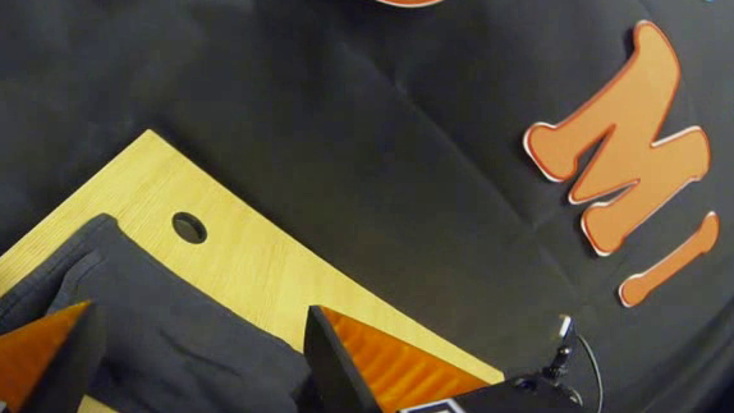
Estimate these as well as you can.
Tell which is farther away: the surface at 489,24 or the surface at 458,156.
the surface at 458,156
Is it the surface at 1,297 or the surface at 498,278 that's farther from the camera?
the surface at 498,278
depth of the surface at 40,120
No need to be exact.
20 inches
Camera-to-surface at 391,161 range? No need to be exact.
25 inches
What's the depth to the surface at 310,115? No need to be exact.
23 inches
Give an estimate of the distance between the surface at 40,120 and the surface at 458,156. No need to be exact.
27 inches
Distance of the surface at 498,278 relative to the surface at 1,297? No need to be exact.
31 inches
